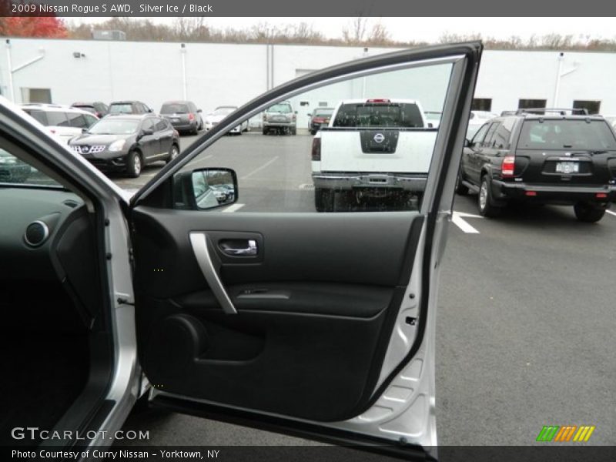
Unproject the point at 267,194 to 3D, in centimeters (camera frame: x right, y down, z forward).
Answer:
(-19, -17, 214)

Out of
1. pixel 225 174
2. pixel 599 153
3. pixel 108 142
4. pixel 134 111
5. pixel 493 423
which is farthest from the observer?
pixel 134 111

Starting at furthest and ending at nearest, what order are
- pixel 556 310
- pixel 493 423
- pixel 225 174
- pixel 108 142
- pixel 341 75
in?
1. pixel 108 142
2. pixel 556 310
3. pixel 493 423
4. pixel 225 174
5. pixel 341 75

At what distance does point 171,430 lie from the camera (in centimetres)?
251

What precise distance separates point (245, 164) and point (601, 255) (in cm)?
562

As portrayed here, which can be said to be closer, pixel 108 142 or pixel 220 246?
pixel 220 246

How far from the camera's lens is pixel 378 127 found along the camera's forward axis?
7.74ft

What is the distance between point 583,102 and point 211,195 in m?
34.7

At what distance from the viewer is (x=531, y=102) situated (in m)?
30.3

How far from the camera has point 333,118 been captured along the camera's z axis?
2.70m

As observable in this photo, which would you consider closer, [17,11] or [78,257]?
[78,257]

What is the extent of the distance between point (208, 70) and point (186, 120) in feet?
29.8

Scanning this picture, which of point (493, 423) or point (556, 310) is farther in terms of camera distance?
point (556, 310)

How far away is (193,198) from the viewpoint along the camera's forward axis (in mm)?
2045

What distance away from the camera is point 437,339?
3.59 meters

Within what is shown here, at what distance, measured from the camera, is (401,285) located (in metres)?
1.80

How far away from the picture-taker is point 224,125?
187cm

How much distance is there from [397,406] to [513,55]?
3230 centimetres

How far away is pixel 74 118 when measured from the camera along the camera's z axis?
13484mm

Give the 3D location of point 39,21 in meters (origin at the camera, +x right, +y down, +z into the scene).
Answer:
(-21.54, -16.78, 36.44)

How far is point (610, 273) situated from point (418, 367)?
15.1 feet

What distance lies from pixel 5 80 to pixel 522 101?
35028 millimetres

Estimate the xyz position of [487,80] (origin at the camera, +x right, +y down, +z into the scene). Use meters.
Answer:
(11.65, -9.79, 29.53)
